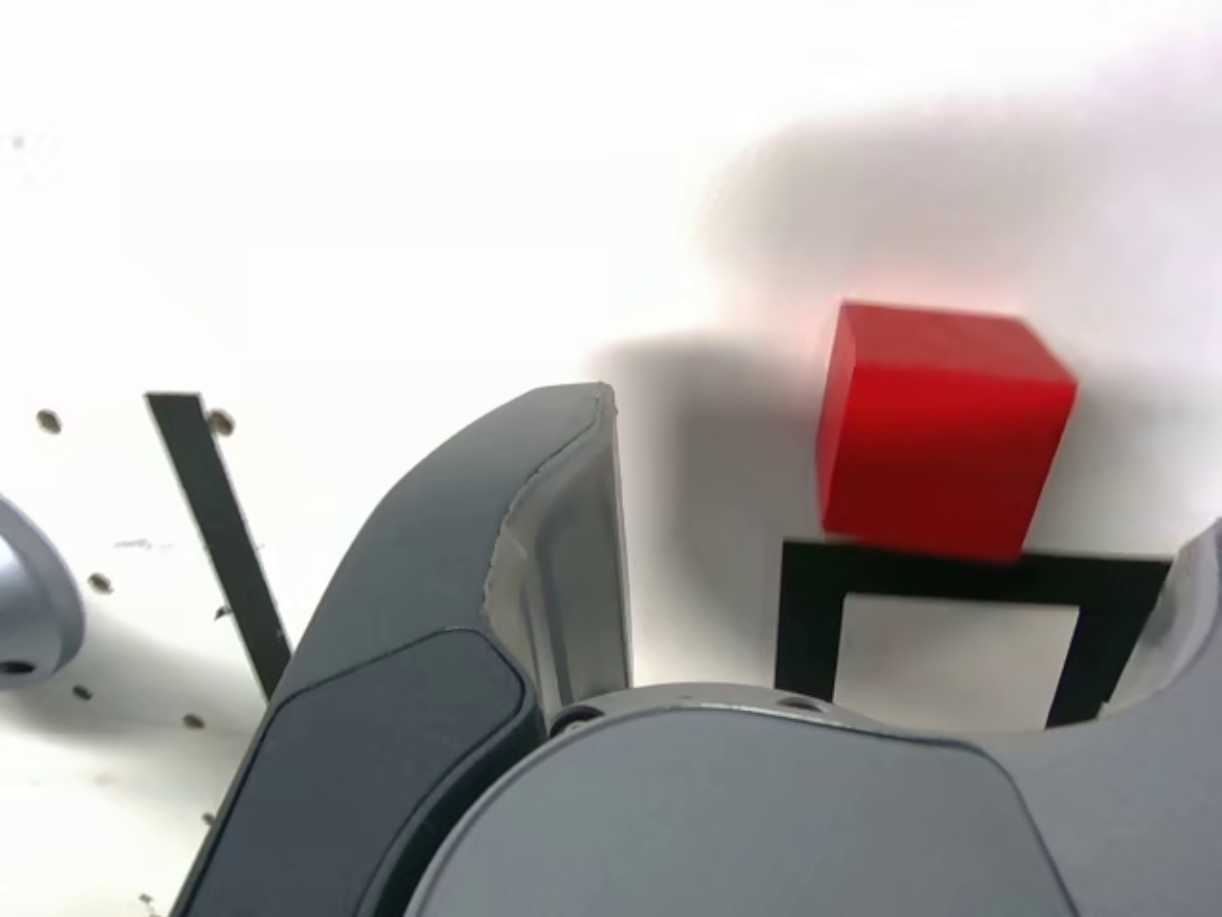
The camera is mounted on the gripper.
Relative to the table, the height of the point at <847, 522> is 3.8 cm.
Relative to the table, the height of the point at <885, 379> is 3.8 cm.
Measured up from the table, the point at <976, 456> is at 3.8 cm.
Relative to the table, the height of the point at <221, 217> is 0.0 cm.
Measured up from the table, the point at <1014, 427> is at 3.8 cm.
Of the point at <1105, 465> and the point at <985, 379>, the point at <985, 379> is higher.
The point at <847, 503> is 3.8 cm above the table.
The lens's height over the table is 17.7 cm.
